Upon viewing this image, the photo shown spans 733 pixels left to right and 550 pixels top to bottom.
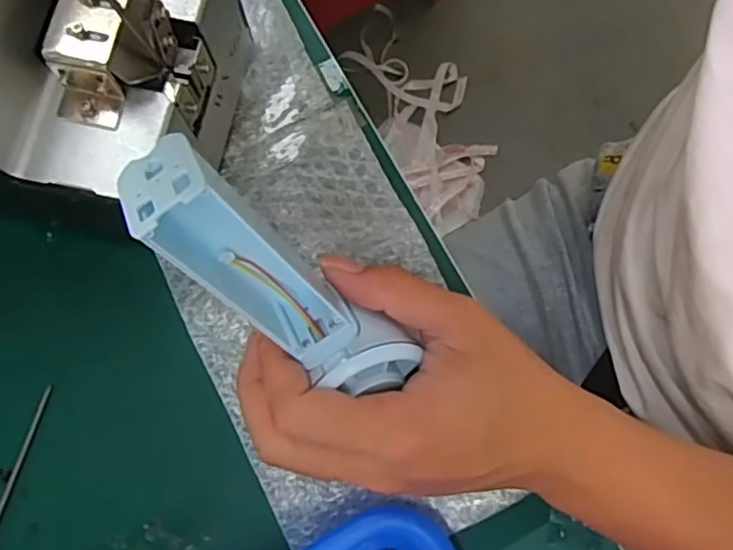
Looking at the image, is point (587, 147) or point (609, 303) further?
point (587, 147)

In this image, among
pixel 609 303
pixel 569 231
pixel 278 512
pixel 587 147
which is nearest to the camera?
pixel 278 512

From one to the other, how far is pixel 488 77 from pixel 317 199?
0.92 meters

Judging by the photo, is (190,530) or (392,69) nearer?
(190,530)

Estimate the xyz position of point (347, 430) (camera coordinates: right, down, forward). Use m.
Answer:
(-0.007, 0.056, 0.226)

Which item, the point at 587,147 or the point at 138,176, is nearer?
the point at 138,176

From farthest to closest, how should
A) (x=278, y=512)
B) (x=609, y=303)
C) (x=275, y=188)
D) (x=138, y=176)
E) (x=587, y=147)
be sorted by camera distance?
1. (x=587, y=147)
2. (x=609, y=303)
3. (x=275, y=188)
4. (x=278, y=512)
5. (x=138, y=176)

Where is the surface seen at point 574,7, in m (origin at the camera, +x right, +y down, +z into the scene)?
(0.392, -0.504, 1.179)

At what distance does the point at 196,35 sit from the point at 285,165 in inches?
3.20

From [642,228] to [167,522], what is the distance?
29.6 centimetres

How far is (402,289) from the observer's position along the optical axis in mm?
247

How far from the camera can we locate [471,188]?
1.07m

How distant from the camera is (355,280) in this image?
248mm

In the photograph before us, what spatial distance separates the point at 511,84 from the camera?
3.752ft

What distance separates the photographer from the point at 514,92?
44.86 inches

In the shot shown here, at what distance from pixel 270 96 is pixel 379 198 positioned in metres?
0.08

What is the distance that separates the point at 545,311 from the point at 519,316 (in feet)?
0.07

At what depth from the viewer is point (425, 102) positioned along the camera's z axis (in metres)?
1.12

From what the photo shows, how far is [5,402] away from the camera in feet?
1.01

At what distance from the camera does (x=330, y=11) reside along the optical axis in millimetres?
1114

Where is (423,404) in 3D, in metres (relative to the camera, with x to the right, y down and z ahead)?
(0.021, 0.048, 0.230)

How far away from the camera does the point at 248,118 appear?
338 millimetres

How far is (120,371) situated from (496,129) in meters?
0.93
